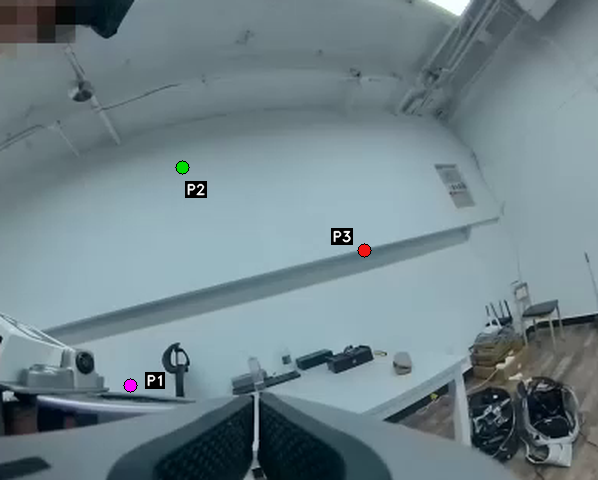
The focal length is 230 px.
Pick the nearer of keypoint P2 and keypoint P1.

It looks like keypoint P1 is nearer.

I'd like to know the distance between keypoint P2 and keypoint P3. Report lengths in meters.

Roughly 1.63 m.

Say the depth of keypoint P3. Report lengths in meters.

Roughly 1.88 m.

